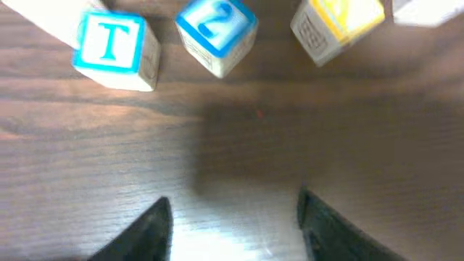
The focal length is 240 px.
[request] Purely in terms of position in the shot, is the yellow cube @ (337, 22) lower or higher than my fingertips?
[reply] Higher.
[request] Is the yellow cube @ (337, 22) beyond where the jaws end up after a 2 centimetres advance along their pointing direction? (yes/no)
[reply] Yes.
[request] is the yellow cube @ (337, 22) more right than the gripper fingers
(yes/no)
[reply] Yes.
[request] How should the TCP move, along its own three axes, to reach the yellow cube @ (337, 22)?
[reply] 5.4 centimetres right, then 7.1 centimetres up, then 5.7 centimetres forward.
